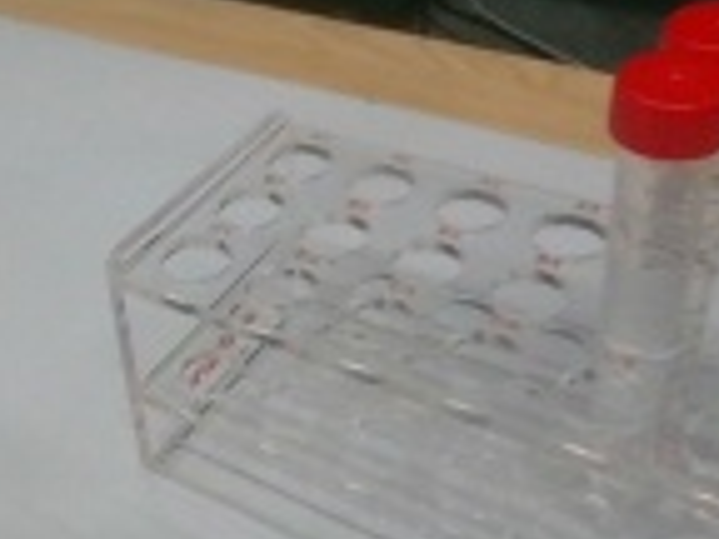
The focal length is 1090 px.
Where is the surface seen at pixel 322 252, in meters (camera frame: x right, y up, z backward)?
(-0.010, 0.004, -0.262)

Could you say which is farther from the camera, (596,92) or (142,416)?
(596,92)

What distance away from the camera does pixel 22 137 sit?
43.7cm

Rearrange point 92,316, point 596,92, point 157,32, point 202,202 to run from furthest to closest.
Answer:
1. point 157,32
2. point 596,92
3. point 92,316
4. point 202,202

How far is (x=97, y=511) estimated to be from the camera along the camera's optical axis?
0.932 feet

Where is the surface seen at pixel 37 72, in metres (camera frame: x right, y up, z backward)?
(-0.148, 0.091, -0.484)

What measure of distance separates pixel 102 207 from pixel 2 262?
4.5 cm

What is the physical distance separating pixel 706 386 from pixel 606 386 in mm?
19

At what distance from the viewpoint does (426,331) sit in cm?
24.0

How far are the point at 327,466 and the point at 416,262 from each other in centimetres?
6.9

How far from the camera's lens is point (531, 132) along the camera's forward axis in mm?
472

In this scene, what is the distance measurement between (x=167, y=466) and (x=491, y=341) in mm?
107

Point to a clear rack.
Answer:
(451, 406)

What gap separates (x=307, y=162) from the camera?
294 mm

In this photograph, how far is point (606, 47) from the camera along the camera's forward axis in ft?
5.962

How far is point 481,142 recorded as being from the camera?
16.82 inches

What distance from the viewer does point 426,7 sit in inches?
76.56

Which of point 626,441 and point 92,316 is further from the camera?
point 92,316
